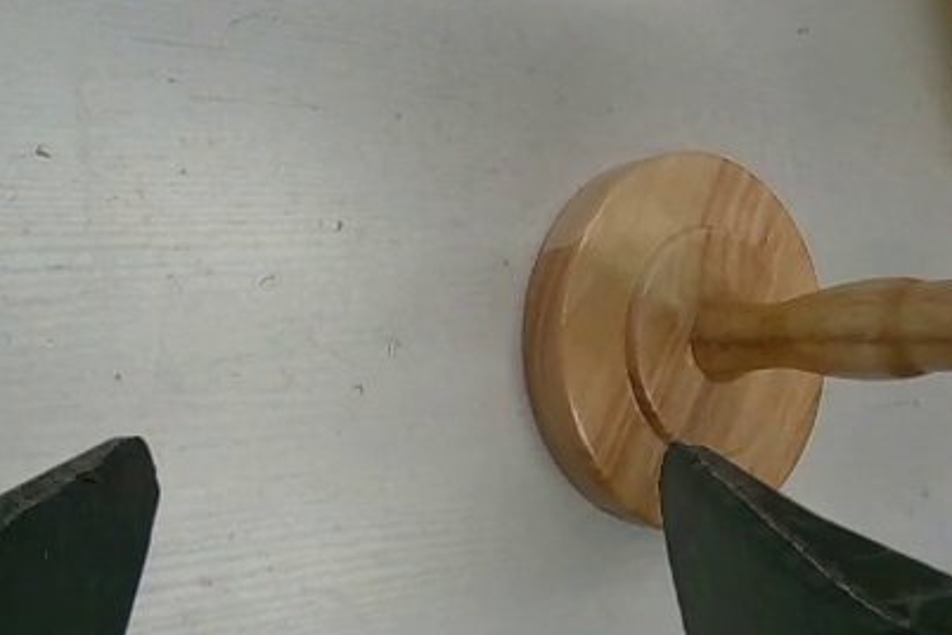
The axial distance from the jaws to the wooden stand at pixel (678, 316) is 0.158 metres.
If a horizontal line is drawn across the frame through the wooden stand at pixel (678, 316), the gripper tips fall below it.
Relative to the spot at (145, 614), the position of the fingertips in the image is higher.
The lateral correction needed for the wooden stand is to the right.
